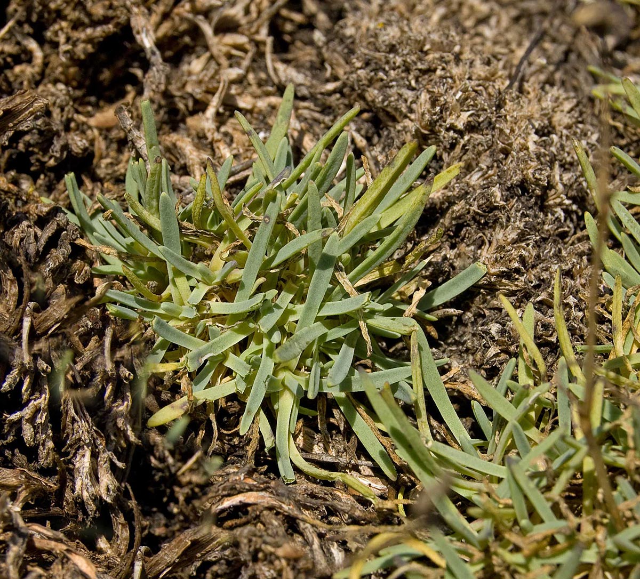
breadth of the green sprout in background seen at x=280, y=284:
9.7 cm
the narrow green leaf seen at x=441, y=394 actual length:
2.6 cm
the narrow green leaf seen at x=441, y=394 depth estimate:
17.8 cm
